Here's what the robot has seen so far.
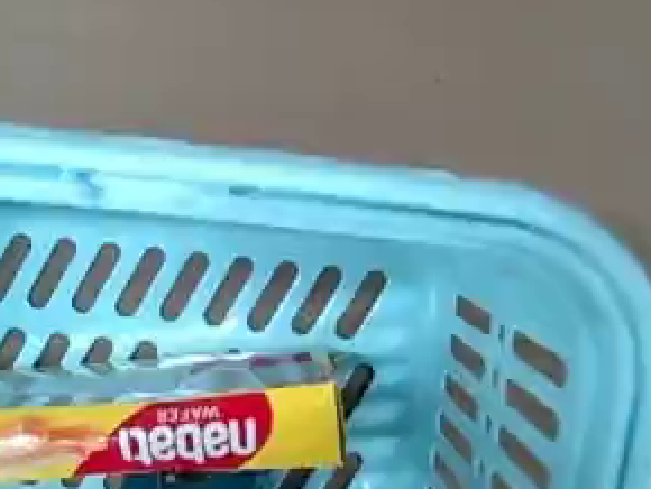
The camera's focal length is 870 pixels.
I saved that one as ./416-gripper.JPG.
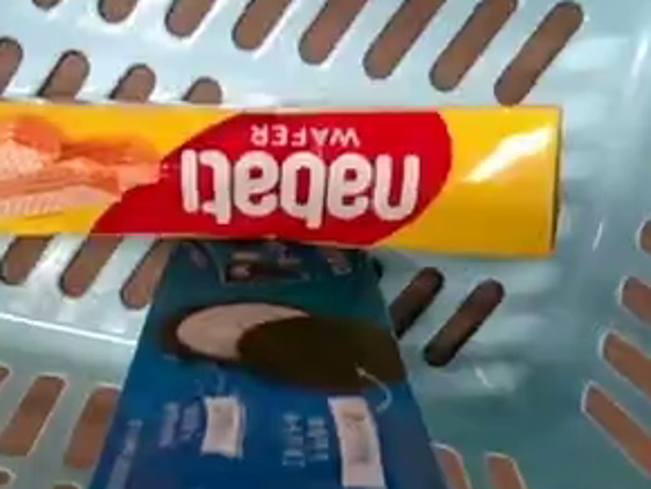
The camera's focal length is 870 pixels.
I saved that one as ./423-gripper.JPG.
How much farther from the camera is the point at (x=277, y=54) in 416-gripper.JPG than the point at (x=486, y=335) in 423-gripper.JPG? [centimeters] 10.6 cm
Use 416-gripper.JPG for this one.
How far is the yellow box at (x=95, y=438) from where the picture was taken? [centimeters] 33.5 cm
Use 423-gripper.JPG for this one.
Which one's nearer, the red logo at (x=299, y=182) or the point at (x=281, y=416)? The point at (x=281, y=416)
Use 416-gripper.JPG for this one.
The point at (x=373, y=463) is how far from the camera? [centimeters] 44.4 cm
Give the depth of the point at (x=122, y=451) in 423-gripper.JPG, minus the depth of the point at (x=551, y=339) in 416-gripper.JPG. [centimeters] -15.3 cm
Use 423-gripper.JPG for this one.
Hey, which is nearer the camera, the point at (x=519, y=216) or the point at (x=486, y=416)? The point at (x=519, y=216)
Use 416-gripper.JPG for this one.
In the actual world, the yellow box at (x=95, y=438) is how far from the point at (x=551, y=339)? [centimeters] 17.6 cm
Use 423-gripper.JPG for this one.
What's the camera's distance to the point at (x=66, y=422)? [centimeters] 26.0 cm
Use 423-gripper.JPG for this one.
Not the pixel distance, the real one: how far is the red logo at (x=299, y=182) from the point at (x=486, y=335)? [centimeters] 14.0 cm
